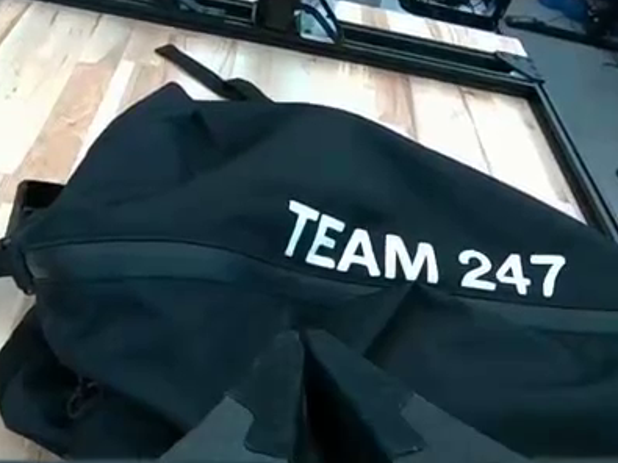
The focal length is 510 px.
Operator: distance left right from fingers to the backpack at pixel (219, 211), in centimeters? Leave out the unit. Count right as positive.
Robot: -2.7
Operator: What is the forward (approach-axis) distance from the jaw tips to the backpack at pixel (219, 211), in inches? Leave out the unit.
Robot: 6.2
